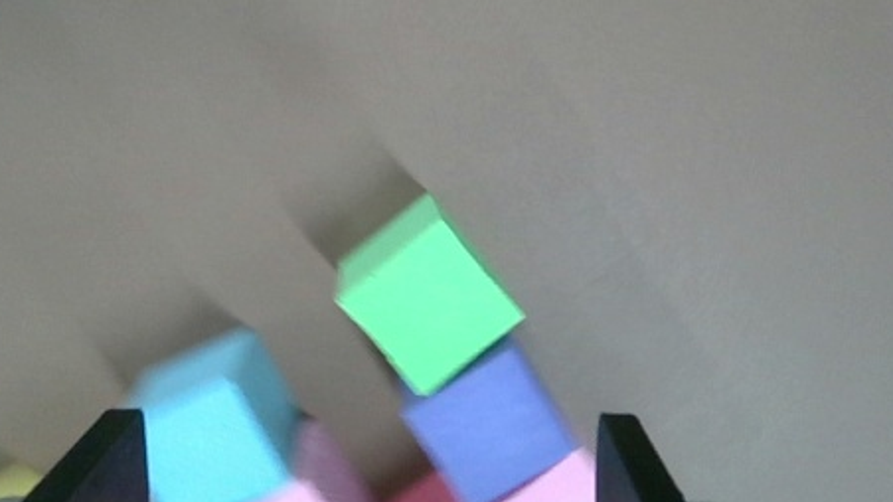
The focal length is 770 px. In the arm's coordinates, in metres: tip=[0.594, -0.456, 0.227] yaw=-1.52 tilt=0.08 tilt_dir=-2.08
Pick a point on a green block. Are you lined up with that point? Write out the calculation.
Green block: at (429, 291)
Spot straight below the gripper: (369, 247)
Gap right in the image ~ 0.026 m
Gap up in the image ~ -0.014 m
Image right, in the arm's axes = (cos(yaw), sin(yaw)) = (cos(-1.52), sin(-1.52)) = (0.051, -0.999)
Image up, in the arm's axes = (-sin(yaw), cos(yaw)) = (0.999, 0.051)
Move = gap right * image right + gap up * image up = 0.026 * (0.051, -0.999) + (-0.014) * (0.999, 0.051) = (-0.013, -0.027) m
Target = tip + move = (0.594, -0.456) + (-0.013, -0.027) = (0.581, -0.483) m
Length of the move = sqrt((-0.013)**2 + (-0.027)**2) = 0.030 m
Lined up (within 0.02 m)? 0.030 >= 0.02, so no
